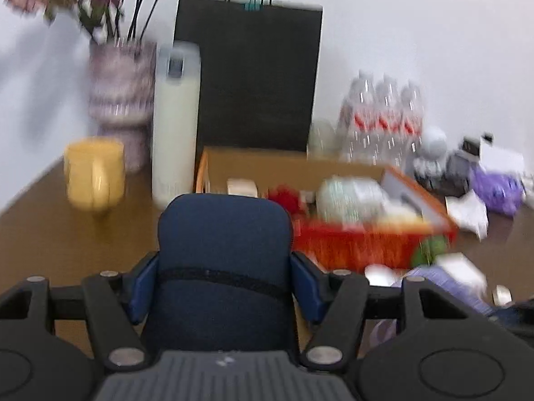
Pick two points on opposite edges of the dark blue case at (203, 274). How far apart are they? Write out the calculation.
True span ≈ 5.2 cm
Opposite edges: (156, 271), (291, 281)
Span in pixels = √((291 - 156)² + (281 - 271)²) = 135 px
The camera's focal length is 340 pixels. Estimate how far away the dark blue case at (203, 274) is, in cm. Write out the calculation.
Depth = focal length · true span / span in pixels = 340 · 5.2 / 135 = 13.1 cm
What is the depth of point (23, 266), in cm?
33.2
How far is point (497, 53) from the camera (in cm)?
63.9
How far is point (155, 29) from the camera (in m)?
0.62
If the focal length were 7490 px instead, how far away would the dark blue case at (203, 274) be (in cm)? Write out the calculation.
Depth = focal length · true span / span in pixels = 7490 · 5.2 / 135 = 288.5 cm
